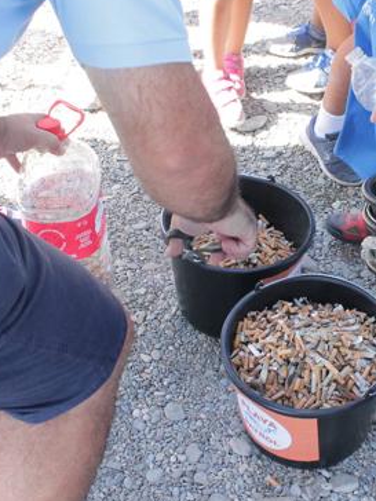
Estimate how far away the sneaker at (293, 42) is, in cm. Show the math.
Opposite edges: (268, 47), (324, 35)
Actual size parallel to the image plane ≈ 34.8 cm
Size in the image = √((324 - 268)² + (47 - 35)²) = 57 px
Focal length ≈ 780 px
Distance = focal length · actual size / size in the image = 780 · 34.8 / 57 = 476.2 cm
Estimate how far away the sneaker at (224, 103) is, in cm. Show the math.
Opposite edges: (210, 70), (236, 128)
Actual size parallel to the image plane ≈ 32.6 cm
Size in the image = √((236 - 210)² + (128 - 70)²) = 64 px
Distance = focal length · actual size / size in the image = 780 · 32.6 / 64 = 397.3 cm
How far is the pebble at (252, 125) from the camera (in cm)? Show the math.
Opposite edges: (232, 129), (268, 118)
Actual size parallel to the image plane ≈ 19.2 cm
Size in the image = √((268 - 232)² + (129 - 118)²) = 38 px
Distance = focal length · actual size / size in the image = 780 · 19.2 / 38 = 394.1 cm
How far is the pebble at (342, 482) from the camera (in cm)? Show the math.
Opposite edges: (328, 482), (358, 482)
Actual size parallel to the image plane ≈ 8.6 cm
Size in the image = 358 - 328 = 30 px
Distance = focal length · actual size / size in the image = 780 · 8.6 / 30 = 223.6 cm
